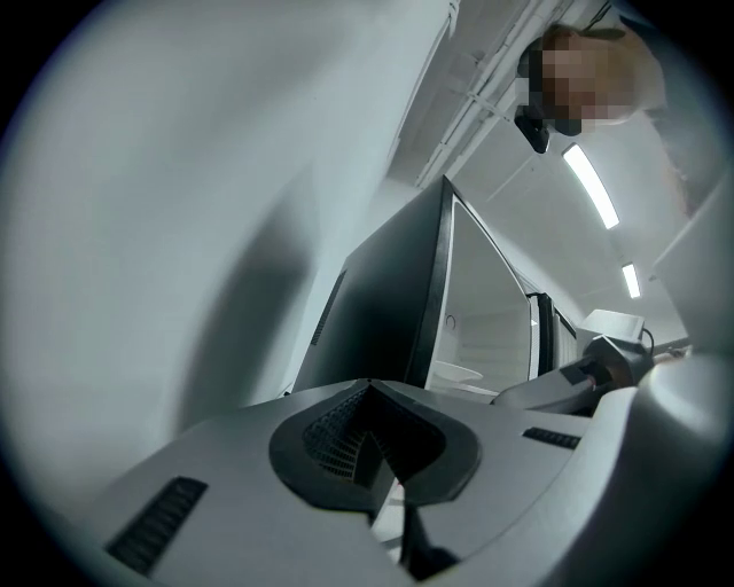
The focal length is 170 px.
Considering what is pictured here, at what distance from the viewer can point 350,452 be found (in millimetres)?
81

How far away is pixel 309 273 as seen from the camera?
0.407 metres

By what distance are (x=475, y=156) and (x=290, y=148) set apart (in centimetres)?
258.2

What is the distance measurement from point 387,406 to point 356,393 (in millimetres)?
19

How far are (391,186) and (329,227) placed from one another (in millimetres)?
1484

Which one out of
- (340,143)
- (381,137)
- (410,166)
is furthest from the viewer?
(410,166)

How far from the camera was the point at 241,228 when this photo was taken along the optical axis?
0.406 ft

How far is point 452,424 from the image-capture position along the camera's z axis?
0.056 metres

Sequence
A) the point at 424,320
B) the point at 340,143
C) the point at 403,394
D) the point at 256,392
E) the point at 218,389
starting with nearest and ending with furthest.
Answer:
the point at 403,394 < the point at 424,320 < the point at 218,389 < the point at 340,143 < the point at 256,392

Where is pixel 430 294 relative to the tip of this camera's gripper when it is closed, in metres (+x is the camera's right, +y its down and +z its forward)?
(0.046, -0.055, 0.031)

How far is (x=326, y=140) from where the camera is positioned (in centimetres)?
18.2

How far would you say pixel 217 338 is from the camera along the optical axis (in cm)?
13.8

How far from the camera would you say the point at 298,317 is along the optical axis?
47.4cm

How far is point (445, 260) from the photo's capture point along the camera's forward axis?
163 mm

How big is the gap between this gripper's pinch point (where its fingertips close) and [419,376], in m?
0.034

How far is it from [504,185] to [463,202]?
2411 millimetres

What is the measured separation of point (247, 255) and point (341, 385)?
0.147 metres

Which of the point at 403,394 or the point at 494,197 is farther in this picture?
the point at 494,197

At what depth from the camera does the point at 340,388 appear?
0.095 m

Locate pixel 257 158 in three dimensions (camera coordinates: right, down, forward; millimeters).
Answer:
(-84, -106, 100)

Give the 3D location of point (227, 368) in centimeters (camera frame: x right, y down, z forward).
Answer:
(-16.9, 8.9, 16.9)

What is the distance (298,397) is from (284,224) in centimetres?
19.6

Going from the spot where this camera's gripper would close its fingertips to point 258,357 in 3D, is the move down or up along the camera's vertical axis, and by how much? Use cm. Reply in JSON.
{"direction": "down", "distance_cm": 5.3}

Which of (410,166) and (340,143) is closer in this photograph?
(340,143)

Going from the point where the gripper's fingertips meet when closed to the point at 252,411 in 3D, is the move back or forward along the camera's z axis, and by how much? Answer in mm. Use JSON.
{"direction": "back", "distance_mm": 48}

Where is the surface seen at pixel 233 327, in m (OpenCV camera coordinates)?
(-0.147, 0.035, 0.163)
